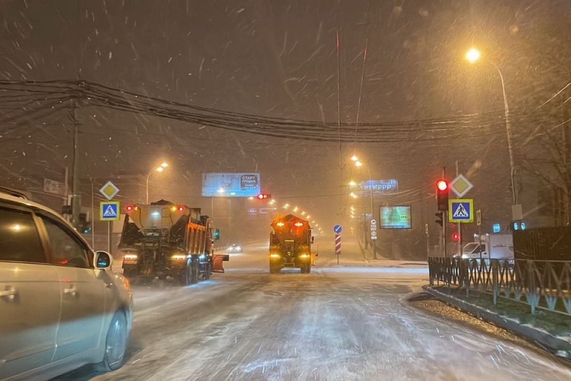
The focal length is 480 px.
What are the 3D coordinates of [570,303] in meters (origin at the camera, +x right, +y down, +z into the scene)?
(4.88, 1.93, 8.22)

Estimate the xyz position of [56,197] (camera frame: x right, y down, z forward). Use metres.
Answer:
(-21.91, 0.71, 46.03)

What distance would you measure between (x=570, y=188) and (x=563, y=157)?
5.00 feet

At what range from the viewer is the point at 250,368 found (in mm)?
5879

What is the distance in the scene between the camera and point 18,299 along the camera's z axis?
381 centimetres

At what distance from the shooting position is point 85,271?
5.17 metres

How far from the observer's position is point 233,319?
978cm

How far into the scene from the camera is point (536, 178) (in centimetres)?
2847

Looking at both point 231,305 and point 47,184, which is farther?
point 47,184

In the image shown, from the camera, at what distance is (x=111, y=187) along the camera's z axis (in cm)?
1928

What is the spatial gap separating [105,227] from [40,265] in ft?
171

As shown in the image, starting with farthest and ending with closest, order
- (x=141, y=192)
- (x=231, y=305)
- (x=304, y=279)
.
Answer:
(x=141, y=192), (x=304, y=279), (x=231, y=305)

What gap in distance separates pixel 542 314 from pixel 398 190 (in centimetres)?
5426

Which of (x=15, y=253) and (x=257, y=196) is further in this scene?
(x=257, y=196)

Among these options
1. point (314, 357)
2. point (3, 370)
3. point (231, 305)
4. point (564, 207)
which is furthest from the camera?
point (564, 207)

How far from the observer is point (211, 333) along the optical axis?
8.23 m

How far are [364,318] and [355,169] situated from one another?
44.2m

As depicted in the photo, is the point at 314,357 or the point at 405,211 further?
the point at 405,211

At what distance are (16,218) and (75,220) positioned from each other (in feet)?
47.4

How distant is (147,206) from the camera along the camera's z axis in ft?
62.1

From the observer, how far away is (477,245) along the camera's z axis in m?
34.2

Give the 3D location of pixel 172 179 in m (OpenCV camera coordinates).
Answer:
(-16.84, -1.59, 71.25)

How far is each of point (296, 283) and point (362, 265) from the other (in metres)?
16.9
